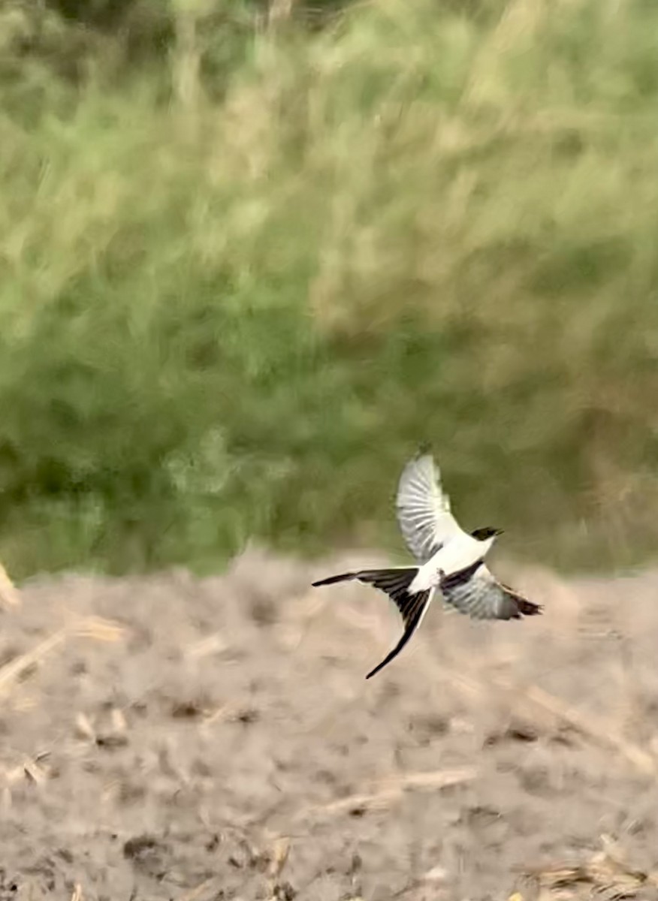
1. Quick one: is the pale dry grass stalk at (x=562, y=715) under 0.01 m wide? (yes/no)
no
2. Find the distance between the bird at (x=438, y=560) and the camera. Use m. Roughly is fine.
That's 2.26 m.
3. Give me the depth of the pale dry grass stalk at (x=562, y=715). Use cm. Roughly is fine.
Depth: 250 cm.
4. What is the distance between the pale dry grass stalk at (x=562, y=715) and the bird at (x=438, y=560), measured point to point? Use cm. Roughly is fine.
Straight line: 34 cm.
